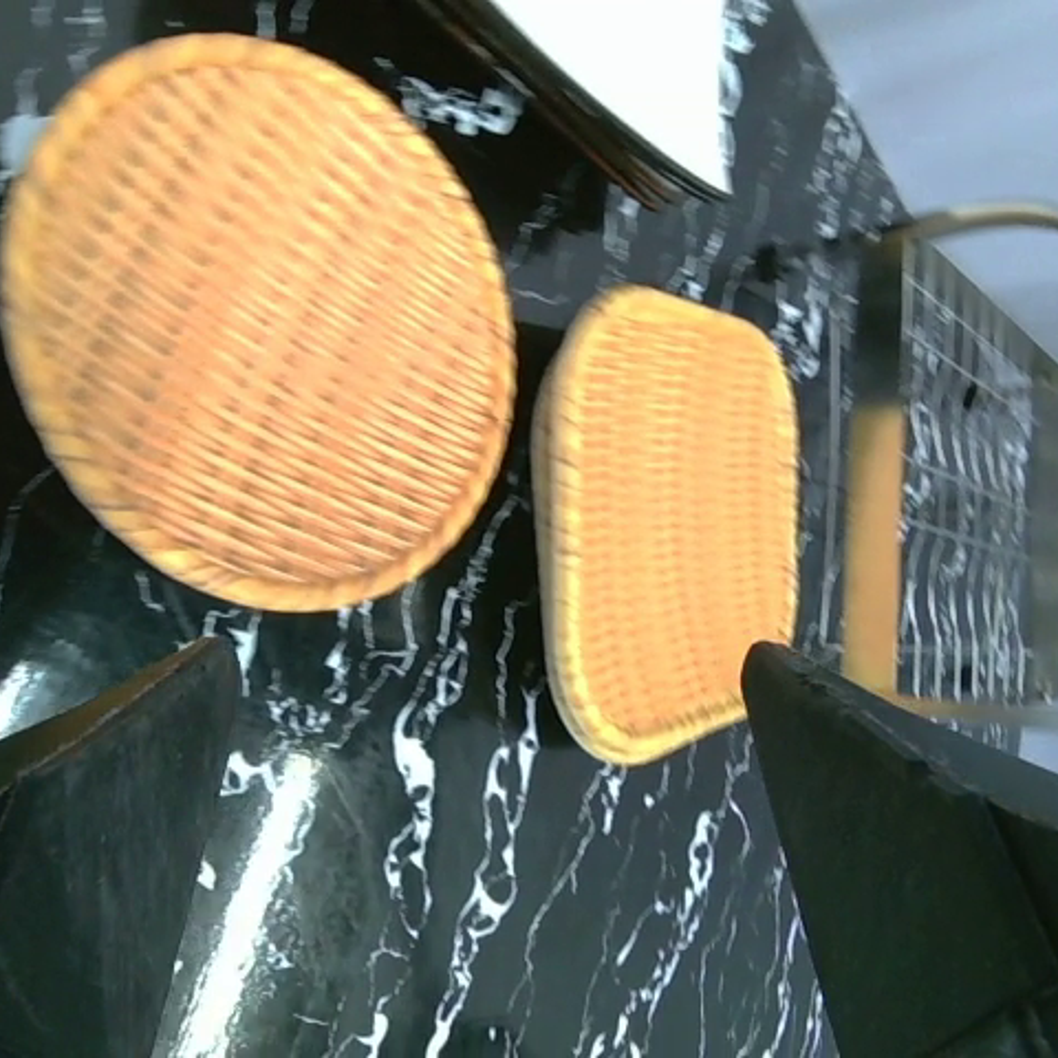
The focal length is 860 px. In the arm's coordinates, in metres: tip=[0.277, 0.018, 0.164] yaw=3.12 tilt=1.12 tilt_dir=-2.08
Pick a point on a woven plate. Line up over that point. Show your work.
Woven plate: at (256, 325)
Going straight down, the gripper lands at: (142, 613)
Gap right in the image ≈ 0.028 m
Gap up in the image ≈ 0.093 m
Image right, in the arm's axes = (cos(yaw), sin(yaw)) = (cos(3.12), sin(3.12)) = (-1.000, 0.022)
Image up, in the arm's axes = (-sin(yaw), cos(yaw)) = (-0.022, -1.000)
Move = gap right × image right + gap up × image up = 0.028 × (-1.000, 0.022) + 0.093 × (-0.022, -1.000) = (-0.030, -0.092) m
Goal = tip + move = (0.277, 0.018) + (-0.030, -0.092) = (0.247, -0.074) m
Distance to move = √((-0.030)² + (-0.092)²) = 0.097 m
Lined up already (within 0.02 m)? 0.097 ≥ 0.02, so no
